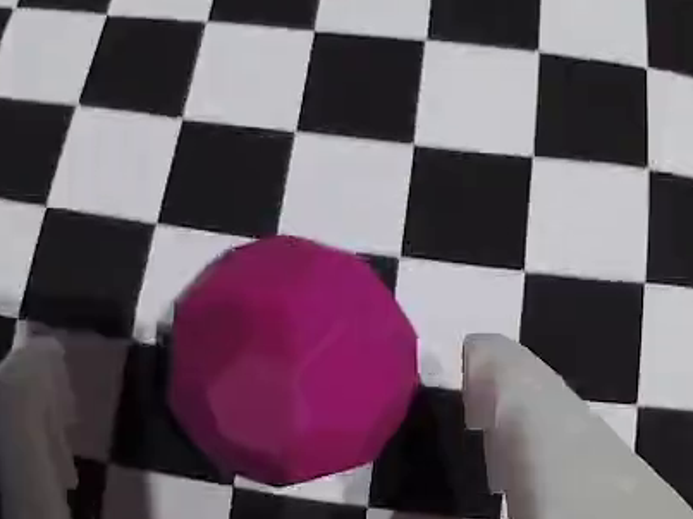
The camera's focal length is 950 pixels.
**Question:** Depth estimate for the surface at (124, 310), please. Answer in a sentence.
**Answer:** The camera sees the surface at (124, 310) at a depth of 14.8 centimeters.

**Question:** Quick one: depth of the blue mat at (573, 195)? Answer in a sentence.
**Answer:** I can't see the blue mat here.

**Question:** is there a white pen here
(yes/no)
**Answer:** No

